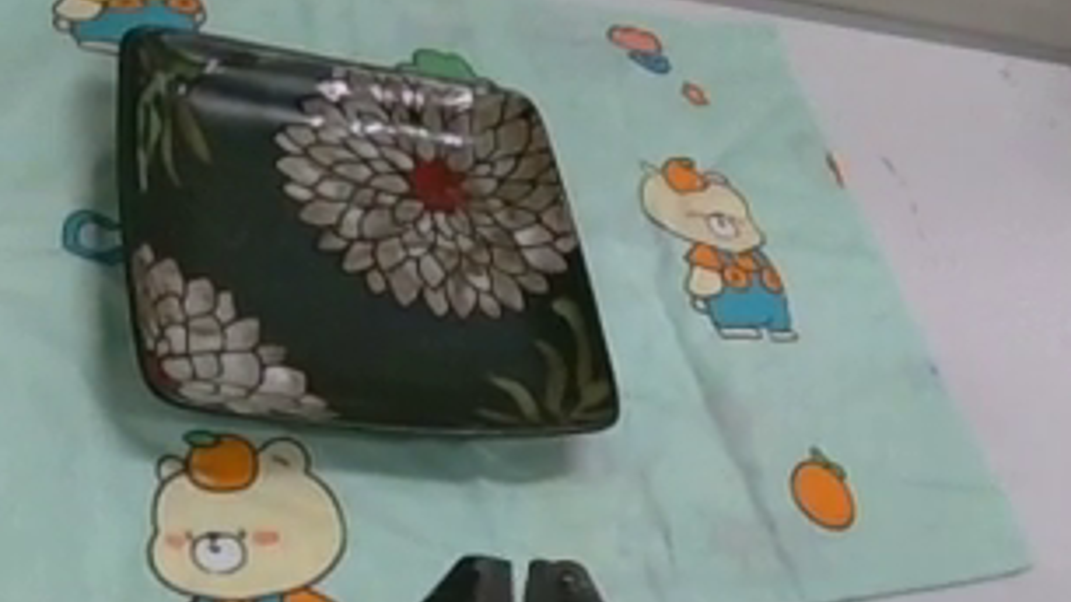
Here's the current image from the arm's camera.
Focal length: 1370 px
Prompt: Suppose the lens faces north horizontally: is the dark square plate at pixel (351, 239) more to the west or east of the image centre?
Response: West.

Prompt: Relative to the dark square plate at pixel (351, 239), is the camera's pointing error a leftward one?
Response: No.

